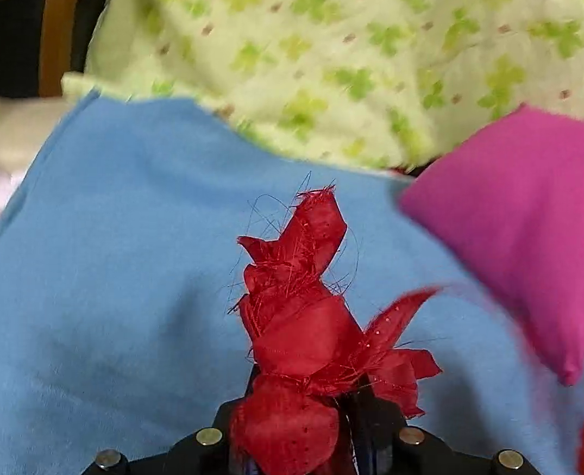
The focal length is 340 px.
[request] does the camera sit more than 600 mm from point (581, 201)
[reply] No.
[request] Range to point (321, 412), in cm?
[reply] I'd estimate 8.1 cm.
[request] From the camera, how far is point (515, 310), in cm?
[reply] About 32.3 cm from the camera.
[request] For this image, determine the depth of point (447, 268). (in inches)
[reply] About 15.4 in.
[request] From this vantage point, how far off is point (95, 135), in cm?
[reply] 41.6 cm, roughly.
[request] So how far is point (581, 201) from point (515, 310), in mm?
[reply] That's roughly 156 mm.
